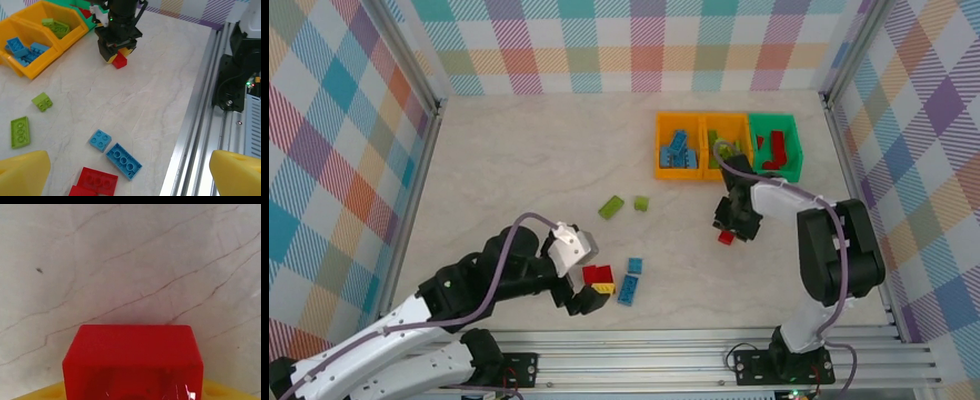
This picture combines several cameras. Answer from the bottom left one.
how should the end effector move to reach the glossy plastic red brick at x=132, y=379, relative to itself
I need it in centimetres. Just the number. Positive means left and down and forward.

[0.1, -2.3, -1.7]

